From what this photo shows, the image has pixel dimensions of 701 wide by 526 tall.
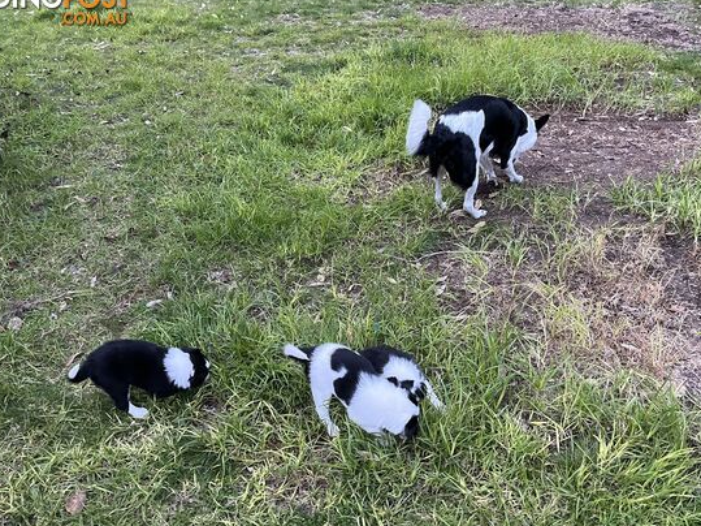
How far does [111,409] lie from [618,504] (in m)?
2.11

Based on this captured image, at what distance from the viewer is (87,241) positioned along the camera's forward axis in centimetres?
389

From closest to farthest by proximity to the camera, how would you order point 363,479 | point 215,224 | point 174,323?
point 363,479, point 174,323, point 215,224

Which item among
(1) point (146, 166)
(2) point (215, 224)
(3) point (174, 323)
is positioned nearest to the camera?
(3) point (174, 323)

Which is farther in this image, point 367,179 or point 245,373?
point 367,179

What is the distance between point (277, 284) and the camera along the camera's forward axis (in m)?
3.45

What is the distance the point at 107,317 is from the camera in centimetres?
332

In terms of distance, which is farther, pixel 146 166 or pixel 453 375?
pixel 146 166

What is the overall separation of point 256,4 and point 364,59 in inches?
124

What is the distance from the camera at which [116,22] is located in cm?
775

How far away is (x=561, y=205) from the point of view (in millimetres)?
3897

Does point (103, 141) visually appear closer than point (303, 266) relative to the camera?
No

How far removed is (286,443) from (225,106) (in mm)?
3693

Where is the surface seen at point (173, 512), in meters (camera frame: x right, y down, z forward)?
(-0.68, 0.95, 2.40)

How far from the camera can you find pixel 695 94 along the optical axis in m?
5.23

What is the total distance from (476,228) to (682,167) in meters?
1.53

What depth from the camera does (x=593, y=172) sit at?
4310 mm

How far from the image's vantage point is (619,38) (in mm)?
6807

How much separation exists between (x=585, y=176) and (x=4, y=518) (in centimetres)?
377

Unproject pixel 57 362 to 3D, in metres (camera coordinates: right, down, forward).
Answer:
(-1.41, 0.48, 3.04)

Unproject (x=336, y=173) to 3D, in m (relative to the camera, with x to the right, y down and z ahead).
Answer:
(-0.10, -0.62, 4.44)

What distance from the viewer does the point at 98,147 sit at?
493 cm

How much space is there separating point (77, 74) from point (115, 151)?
74.1 inches
